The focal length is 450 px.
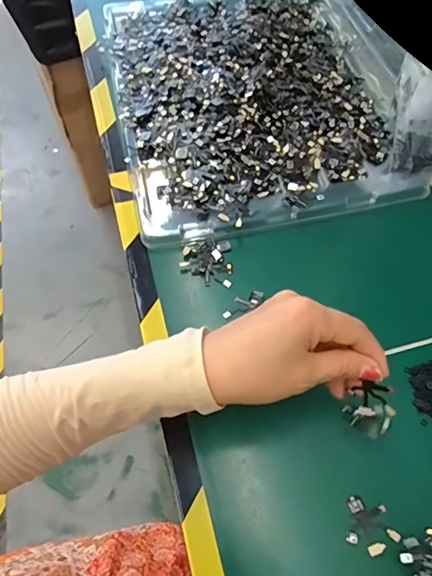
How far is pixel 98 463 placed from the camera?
1052 mm

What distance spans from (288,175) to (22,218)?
52.67 inches

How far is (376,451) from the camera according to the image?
313 mm

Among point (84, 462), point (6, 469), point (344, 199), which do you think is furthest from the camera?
point (84, 462)

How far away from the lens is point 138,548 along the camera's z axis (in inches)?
18.59

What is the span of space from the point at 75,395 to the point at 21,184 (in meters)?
1.570

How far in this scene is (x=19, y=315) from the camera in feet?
4.202

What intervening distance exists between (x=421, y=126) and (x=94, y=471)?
3.174ft

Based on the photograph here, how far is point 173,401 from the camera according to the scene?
255 mm

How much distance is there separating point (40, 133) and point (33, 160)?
0.412ft

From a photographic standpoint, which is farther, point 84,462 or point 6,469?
point 84,462

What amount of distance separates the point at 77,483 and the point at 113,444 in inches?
4.48

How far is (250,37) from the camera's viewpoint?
0.529 meters

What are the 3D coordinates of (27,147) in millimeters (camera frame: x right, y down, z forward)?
(-739, -551, 1806)

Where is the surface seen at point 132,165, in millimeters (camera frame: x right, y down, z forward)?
(-81, -119, 444)

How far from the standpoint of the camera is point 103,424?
0.274m

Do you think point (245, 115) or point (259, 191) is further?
point (245, 115)

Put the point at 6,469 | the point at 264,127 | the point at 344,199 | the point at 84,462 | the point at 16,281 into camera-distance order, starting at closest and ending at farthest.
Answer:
the point at 6,469 → the point at 344,199 → the point at 264,127 → the point at 84,462 → the point at 16,281

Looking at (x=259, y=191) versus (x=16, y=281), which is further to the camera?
(x=16, y=281)

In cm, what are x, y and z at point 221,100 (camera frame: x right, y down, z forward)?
(0.6, -19.5, 47.2)

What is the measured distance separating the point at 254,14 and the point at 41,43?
0.732m

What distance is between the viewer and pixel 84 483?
1.019 m

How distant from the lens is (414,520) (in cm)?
28.8
